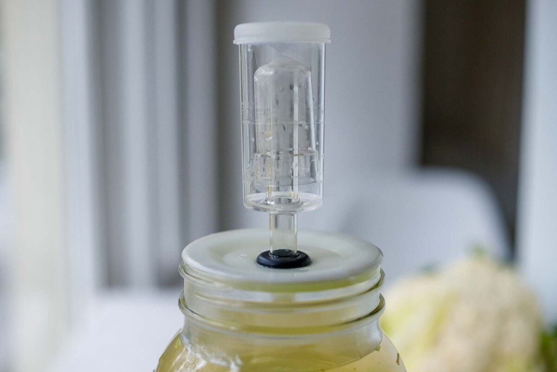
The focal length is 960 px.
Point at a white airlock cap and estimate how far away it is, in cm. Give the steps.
Location: (281, 32)
Edge pixels: (234, 33), (329, 32)
Size in pixels = √((329 − 234)² + (33 − 32)²) = 95 px
Actual size ≈ 4.0 cm
Distance from the camera = focal length × actual size ÷ size in pixels = 960 × 4.0 ÷ 95 = 40.4 cm
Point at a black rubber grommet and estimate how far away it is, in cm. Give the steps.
Location: (283, 260)
Edge pixels: (255, 260), (311, 261)
Size in pixels = √((311 − 255)² + (261 − 260)²) = 56 px
Actual size ≈ 2.3 cm
Distance from the camera = focal length × actual size ÷ size in pixels = 960 × 2.3 ÷ 56 = 39.4 cm
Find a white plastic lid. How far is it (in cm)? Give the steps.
Location: (256, 240)
Edge pixels: (181, 255), (382, 257)
Size in pixels = √((382 − 181)² + (257 − 255)²) = 201 px
Actual size ≈ 8.6 cm
Distance from the camera = focal length × actual size ÷ size in pixels = 960 × 8.6 ÷ 201 = 41.1 cm
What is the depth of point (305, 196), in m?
0.429
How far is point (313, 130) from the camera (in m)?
0.429
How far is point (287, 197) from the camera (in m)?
0.425
